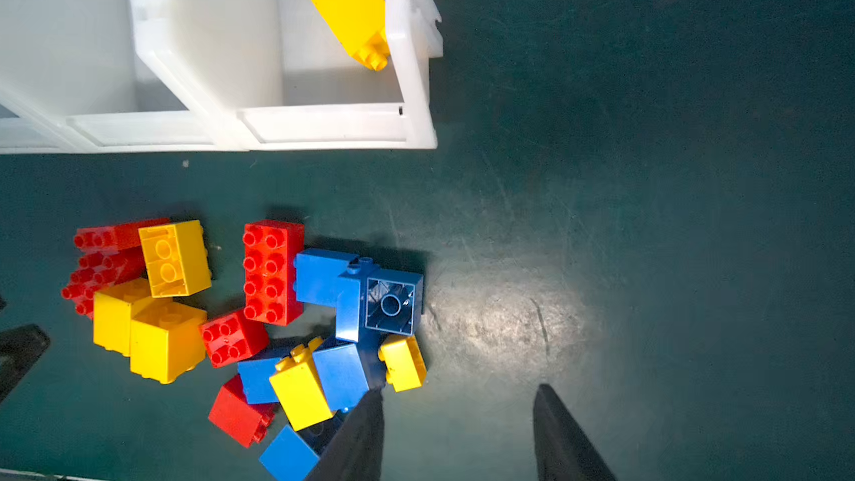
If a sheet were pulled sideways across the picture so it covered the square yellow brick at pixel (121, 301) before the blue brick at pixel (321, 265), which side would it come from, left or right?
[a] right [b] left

b

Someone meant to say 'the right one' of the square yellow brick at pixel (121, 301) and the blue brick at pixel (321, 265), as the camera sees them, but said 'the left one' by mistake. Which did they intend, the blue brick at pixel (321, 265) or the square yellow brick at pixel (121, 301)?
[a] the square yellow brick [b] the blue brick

b

